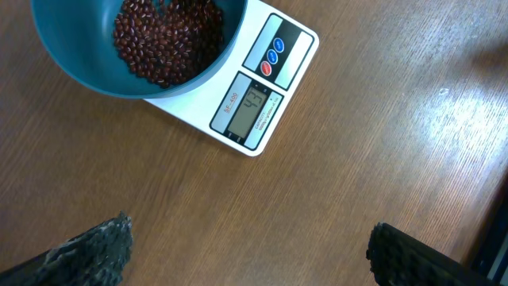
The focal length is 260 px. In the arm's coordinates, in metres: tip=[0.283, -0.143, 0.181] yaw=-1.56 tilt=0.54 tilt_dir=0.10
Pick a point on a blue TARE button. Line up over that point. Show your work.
Blue TARE button: pixel (278, 42)
Spot straight below the gripper: (262, 188)
Error right in the image ≈ 0.017 m
Error up in the image ≈ 0.157 m
Image right, in the arm's axes = (cos(yaw), sin(yaw)) = (cos(-1.56), sin(-1.56)) = (0.011, -1.000)
Image up, in the arm's axes = (-sin(yaw), cos(yaw)) = (1.000, 0.011)
Move = error right × image right + error up × image up = 0.017 × (0.011, -1.000) + 0.157 × (1.000, 0.011) = (0.157, -0.015) m
Target = tip + move = (0.283, -0.143) + (0.157, -0.015) = (0.440, -0.158) m
Length of the move = √(0.157² + (-0.015)²) = 0.158 m
Lined up before the move (within 0.02 m)? 0.158 ≥ 0.02, so no
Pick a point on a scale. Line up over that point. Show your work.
Scale: pixel (233, 106)
Spot straight below the gripper: (262, 188)
Error right in the image ≈ -0.030 m
Error up in the image ≈ 0.087 m
Image right, in the arm's axes = (cos(yaw), sin(yaw)) = (cos(-1.56), sin(-1.56)) = (0.011, -1.000)
Image up, in the arm's axes = (-sin(yaw), cos(yaw)) = (1.000, 0.011)
Move = error right × image right + error up × image up = -0.030 × (0.011, -1.000) + 0.087 × (1.000, 0.011) = (0.087, 0.031) m
Target = tip + move = (0.283, -0.143) + (0.087, 0.031) = (0.370, -0.112) m
Length of the move = √(0.087² + 0.031²) = 0.092 m
Lined up before the move (within 0.02 m)? 0.092 ≥ 0.02, so no
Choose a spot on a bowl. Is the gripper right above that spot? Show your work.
Bowl: pixel (75, 23)
Spot straight below the gripper: (262, 188)
Error right in the image ≈ -0.166 m
Error up in the image ≈ 0.150 m
Image right, in the arm's axes = (cos(yaw), sin(yaw)) = (cos(-1.56), sin(-1.56)) = (0.011, -1.000)
Image up, in the arm's axes = (-sin(yaw), cos(yaw)) = (1.000, 0.011)
Move = error right × image right + error up × image up = -0.166 × (0.011, -1.000) + 0.150 × (1.000, 0.011) = (0.148, 0.168) m
Target = tip + move = (0.283, -0.143) + (0.148, 0.168) = (0.431, 0.025) m
Length of the move = √(0.148² + 0.168²) = 0.224 m
Lined up (within 0.02 m)? 0.224 ≥ 0.02, so no
